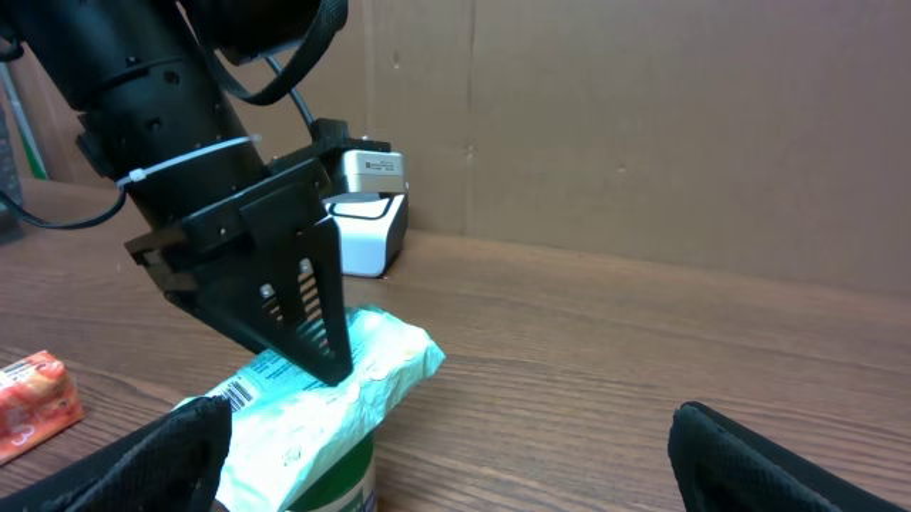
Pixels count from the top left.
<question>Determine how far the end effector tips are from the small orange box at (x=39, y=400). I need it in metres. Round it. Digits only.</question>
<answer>0.35</answer>
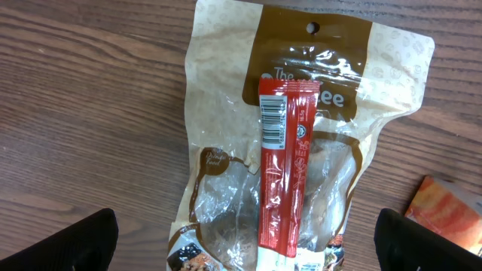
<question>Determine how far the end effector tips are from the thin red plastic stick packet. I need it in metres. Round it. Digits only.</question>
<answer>0.08</answer>
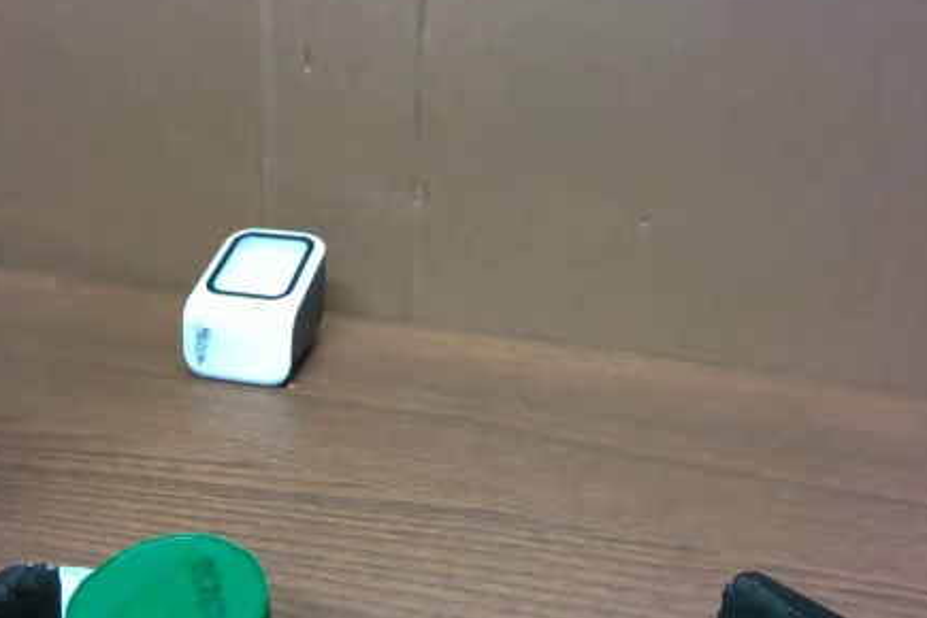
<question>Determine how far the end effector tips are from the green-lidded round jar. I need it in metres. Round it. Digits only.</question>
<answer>0.16</answer>
